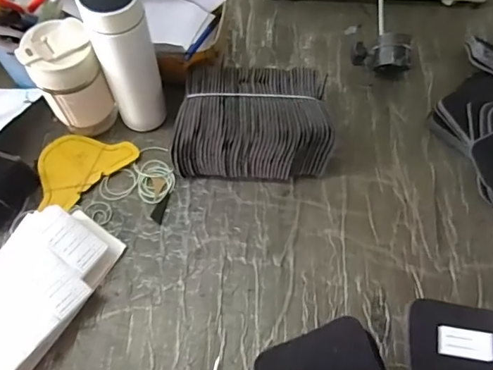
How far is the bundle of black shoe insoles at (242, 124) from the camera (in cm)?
61.1
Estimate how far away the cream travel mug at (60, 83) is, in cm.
58.9
